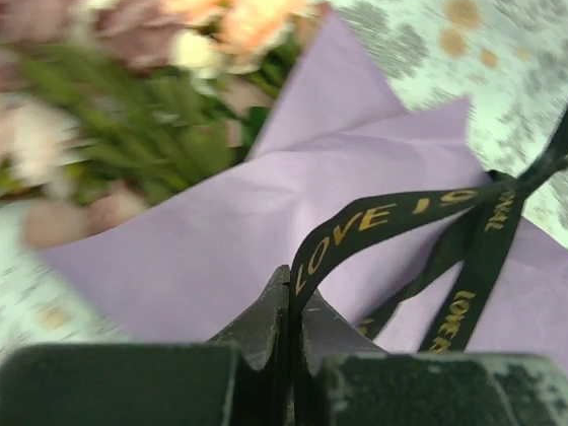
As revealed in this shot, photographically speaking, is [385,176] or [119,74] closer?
[119,74]

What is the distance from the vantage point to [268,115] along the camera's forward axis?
0.861 feet

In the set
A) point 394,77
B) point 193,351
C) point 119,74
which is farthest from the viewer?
point 394,77

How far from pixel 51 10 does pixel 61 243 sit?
14.0 centimetres

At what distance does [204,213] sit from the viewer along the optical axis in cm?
22.5

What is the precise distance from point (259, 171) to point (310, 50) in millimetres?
105

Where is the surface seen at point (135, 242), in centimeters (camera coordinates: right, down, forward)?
(-7.9, 1.6, 21.4)

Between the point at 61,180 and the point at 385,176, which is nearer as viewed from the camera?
the point at 61,180

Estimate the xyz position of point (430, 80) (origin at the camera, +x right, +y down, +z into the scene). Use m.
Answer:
(0.132, -0.119, 0.355)

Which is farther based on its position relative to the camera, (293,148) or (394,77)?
(394,77)

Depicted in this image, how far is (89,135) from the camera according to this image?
217 millimetres

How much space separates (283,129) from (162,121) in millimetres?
73

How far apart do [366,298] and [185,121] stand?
0.16 meters

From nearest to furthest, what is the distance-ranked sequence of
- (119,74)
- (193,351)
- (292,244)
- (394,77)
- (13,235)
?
(193,351) < (119,74) < (292,244) < (13,235) < (394,77)

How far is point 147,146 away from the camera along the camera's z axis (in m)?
0.22

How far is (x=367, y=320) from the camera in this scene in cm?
25.4

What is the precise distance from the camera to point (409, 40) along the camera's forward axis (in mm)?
364

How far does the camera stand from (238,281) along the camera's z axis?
0.757 ft

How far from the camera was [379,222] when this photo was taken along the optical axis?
120 mm

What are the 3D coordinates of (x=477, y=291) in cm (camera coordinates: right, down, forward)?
(13.0, 5.3, 26.1)

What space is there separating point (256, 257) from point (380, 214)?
0.407 ft

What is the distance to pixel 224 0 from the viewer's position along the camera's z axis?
0.905 feet

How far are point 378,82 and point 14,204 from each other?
0.892 feet
